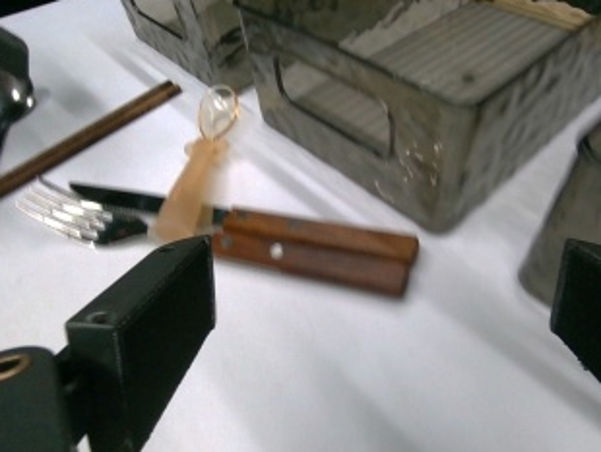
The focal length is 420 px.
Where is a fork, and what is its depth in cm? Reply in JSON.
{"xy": [76, 218], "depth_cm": 23.3}
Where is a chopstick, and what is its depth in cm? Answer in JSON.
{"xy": [159, 94], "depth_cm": 30.2}
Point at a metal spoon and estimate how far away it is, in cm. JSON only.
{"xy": [6, 99], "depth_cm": 29.2}
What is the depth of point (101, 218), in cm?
22.8
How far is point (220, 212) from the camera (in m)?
0.221
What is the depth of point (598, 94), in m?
0.265
